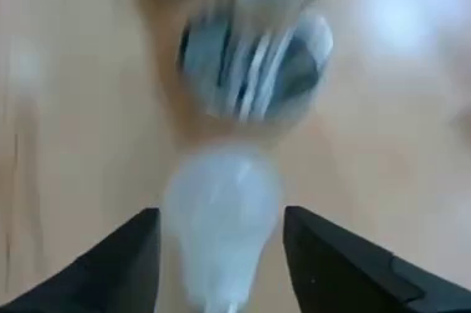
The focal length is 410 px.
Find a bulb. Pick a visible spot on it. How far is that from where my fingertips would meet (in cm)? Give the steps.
Where the fingertips would meet: pixel (238, 230), depth ≈ 10.9 cm
Bulb: pixel (221, 204), depth ≈ 22.0 cm
Ahead = object depth − fingertip depth = 22.0 − 10.9 = 11.1 cm
Right of the fingertips ≈ 0.2 cm
Down from the fingertips ≈ 0.5 cm
Straight-line distance = √(ahead² + right² + down²) = √(11.1² + 0.2² + 0.5²) = 11.1 cm
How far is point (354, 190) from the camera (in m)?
0.242
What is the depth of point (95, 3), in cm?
28.5
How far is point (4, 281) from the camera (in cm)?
20.8
